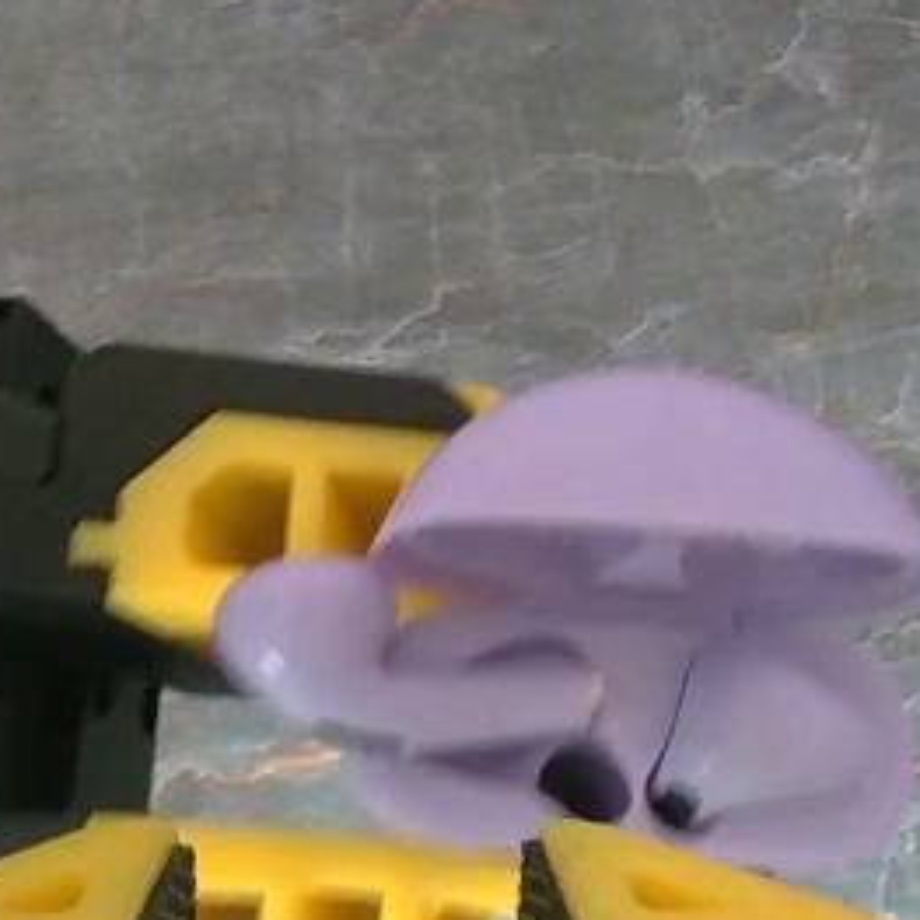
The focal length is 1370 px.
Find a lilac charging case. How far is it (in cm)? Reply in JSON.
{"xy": [655, 557], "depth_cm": 11.5}
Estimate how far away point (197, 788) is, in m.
0.31
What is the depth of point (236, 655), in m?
0.11
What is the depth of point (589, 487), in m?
0.11
